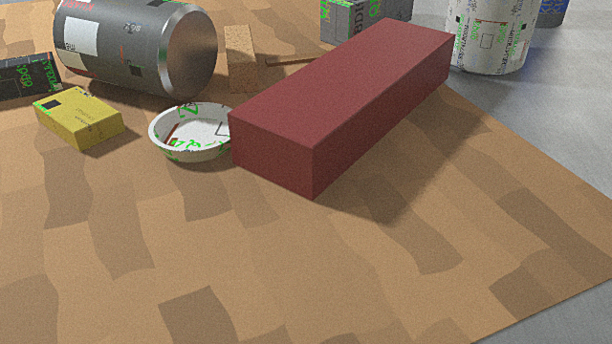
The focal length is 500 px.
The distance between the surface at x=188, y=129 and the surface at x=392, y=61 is 6.2in.
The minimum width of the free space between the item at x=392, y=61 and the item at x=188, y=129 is 0.3in.
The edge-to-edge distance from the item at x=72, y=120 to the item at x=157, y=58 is 0.6in.
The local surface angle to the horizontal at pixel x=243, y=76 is 90 deg.
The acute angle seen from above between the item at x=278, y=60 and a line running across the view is 15 deg.
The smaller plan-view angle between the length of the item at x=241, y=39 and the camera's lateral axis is 81 deg.
